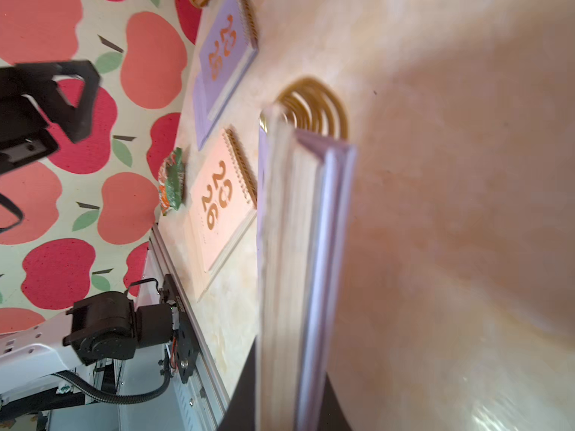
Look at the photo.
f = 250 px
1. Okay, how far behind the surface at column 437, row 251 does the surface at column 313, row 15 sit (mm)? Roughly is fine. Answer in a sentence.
Compared with the surface at column 437, row 251, the surface at column 313, row 15 is farther from the lens by 107 mm.
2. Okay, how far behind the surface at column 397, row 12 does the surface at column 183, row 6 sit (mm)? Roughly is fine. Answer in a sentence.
Compared with the surface at column 397, row 12, the surface at column 183, row 6 is farther from the lens by 349 mm.
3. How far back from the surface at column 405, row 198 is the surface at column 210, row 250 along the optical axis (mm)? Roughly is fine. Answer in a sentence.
Compared with the surface at column 405, row 198, the surface at column 210, row 250 is farther from the lens by 217 mm.
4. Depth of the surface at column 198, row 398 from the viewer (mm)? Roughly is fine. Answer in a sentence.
The surface at column 198, row 398 sits 372 mm from the camera.
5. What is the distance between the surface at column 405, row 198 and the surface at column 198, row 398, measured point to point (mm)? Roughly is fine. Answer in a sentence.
The actual distance between the surface at column 405, row 198 and the surface at column 198, row 398 is close to 389 mm.
